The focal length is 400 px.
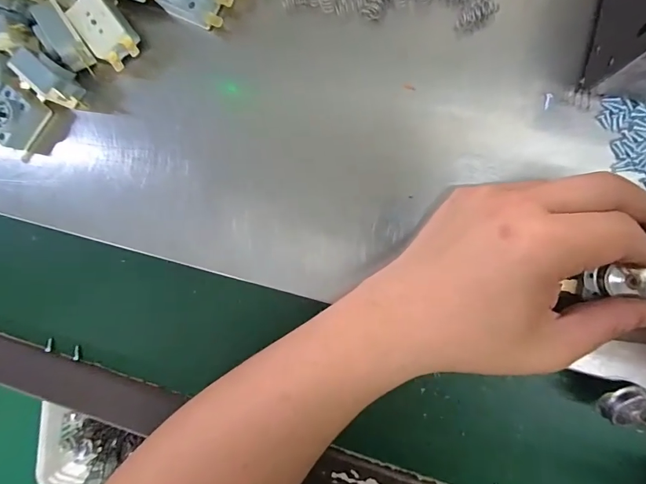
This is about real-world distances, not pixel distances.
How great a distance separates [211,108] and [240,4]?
8.7cm

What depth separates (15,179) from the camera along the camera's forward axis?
11.89 inches

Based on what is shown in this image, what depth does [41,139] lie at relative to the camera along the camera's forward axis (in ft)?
0.958

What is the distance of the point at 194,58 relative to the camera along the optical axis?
29.7 centimetres

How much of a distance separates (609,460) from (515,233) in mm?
197

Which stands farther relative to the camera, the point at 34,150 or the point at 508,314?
the point at 34,150

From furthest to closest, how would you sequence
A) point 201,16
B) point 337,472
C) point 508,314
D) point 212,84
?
point 212,84
point 337,472
point 201,16
point 508,314

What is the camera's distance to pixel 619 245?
163 millimetres

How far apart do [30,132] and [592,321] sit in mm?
369

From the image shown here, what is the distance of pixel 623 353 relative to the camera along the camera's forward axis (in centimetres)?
22.7

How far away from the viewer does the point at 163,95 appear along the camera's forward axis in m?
0.297

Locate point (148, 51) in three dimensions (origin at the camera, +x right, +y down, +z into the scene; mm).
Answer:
(-125, -139, 281)

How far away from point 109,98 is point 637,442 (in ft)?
1.402

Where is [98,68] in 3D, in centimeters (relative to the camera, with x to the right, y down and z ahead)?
(-15.8, -12.4, 27.7)

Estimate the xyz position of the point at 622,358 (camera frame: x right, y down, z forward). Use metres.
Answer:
(0.173, 0.066, 0.226)

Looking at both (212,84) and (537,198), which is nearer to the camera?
(537,198)

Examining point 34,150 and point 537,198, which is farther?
point 34,150

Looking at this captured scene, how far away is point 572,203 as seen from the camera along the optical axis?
16.5cm

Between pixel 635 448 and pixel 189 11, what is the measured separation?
39.4cm

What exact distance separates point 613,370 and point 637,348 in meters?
0.019

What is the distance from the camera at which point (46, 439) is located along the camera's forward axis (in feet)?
3.011

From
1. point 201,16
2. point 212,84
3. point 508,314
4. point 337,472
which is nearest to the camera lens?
point 508,314

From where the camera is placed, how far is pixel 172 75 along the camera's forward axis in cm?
29.5
